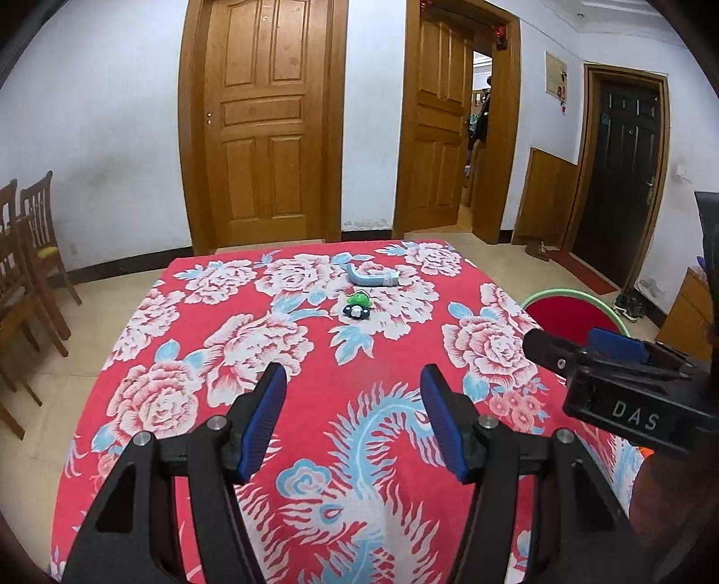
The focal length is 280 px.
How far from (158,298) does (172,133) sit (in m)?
1.43

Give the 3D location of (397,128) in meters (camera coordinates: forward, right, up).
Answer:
(1.432, 0.246, 1.018)

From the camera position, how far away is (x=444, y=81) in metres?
1.56

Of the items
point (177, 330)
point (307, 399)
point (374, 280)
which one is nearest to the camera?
point (307, 399)

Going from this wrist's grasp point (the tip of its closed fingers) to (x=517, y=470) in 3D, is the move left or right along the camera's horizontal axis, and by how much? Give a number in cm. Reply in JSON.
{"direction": "right", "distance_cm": 4.2}

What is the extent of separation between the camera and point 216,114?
50.69 inches

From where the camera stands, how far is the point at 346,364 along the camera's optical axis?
0.26 meters

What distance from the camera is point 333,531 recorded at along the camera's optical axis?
0.413ft

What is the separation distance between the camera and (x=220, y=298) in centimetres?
34.0

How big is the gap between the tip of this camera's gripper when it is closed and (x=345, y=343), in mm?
151

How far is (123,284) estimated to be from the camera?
1360mm

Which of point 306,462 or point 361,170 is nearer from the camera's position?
point 306,462

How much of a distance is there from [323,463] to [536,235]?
8.652ft

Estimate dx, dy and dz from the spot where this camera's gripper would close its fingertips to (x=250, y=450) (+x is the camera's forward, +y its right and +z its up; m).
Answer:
(-0.061, -0.031, -0.011)

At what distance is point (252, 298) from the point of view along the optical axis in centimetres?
34.3

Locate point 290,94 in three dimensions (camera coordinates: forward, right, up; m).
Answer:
(1.343, -0.405, 1.257)

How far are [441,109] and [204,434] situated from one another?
2301 millimetres

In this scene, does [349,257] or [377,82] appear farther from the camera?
[377,82]

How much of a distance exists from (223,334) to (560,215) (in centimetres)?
281.3

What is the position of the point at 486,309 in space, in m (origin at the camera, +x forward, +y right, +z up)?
(0.340, 0.174, -0.017)

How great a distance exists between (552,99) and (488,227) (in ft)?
4.46

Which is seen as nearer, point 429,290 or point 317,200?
point 429,290

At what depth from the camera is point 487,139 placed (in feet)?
5.84

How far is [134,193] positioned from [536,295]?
6.504 ft

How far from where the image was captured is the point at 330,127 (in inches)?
53.27

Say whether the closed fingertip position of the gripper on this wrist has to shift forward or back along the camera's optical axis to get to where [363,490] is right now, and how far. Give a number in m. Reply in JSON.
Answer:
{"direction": "forward", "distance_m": 0.022}

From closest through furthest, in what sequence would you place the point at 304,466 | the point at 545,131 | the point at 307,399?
1. the point at 304,466
2. the point at 307,399
3. the point at 545,131
